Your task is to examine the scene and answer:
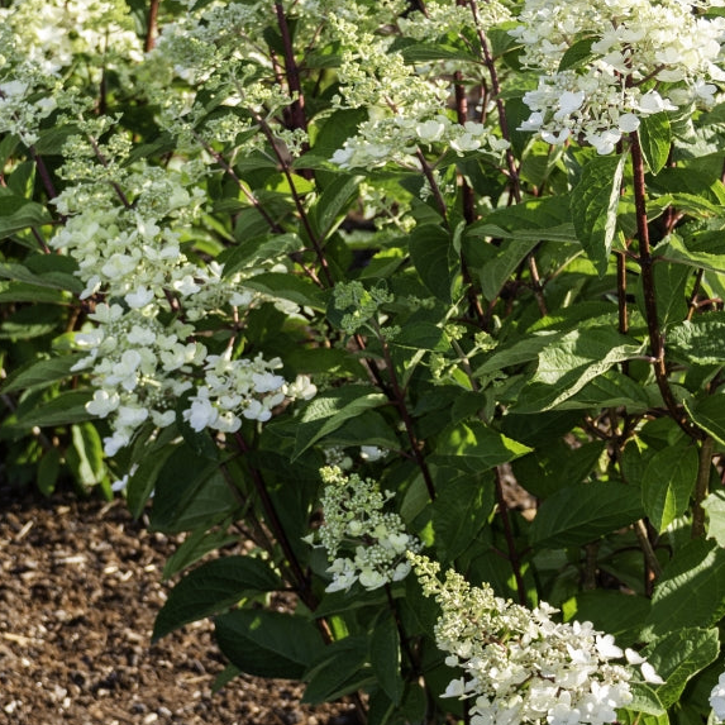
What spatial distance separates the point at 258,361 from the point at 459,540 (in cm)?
35

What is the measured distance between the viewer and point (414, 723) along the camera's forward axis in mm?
2012

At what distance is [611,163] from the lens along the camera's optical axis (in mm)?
1472

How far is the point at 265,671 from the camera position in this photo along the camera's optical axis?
216 centimetres

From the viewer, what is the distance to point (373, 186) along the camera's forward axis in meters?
1.97

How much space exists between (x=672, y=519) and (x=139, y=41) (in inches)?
63.3

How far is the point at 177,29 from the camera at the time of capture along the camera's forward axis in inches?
81.3

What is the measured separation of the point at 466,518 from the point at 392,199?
0.56 m

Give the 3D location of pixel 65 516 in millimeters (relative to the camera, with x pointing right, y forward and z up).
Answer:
(-712, 3474, -369)

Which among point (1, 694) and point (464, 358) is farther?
point (1, 694)

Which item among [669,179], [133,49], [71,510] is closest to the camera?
[669,179]

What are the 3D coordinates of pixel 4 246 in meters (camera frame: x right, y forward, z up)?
(-0.77, 3.08, 0.25)

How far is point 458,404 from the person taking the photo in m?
1.74

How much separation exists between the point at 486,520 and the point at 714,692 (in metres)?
0.35

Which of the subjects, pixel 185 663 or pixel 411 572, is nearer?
pixel 411 572

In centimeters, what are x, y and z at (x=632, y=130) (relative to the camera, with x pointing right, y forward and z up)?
(26, 140, 22)

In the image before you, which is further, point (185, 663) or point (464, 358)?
point (185, 663)

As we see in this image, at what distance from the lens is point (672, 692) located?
170cm

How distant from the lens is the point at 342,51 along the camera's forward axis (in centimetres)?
202

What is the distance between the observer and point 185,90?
2571 mm

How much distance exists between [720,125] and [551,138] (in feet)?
1.25

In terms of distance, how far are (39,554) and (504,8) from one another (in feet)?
6.48

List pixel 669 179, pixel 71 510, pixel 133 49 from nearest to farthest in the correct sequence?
pixel 669 179 → pixel 133 49 → pixel 71 510
